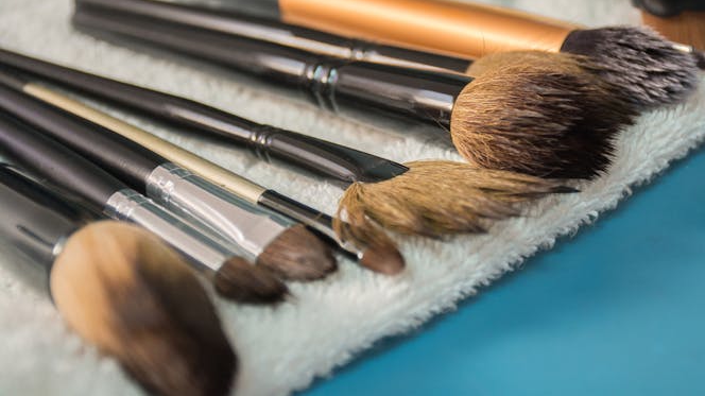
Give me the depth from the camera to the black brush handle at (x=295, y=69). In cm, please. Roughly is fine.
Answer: 38 centimeters.
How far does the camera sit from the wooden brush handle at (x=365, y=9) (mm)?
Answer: 415 millimeters.
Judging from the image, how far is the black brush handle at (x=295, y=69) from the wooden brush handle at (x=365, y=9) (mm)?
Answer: 40 millimeters.
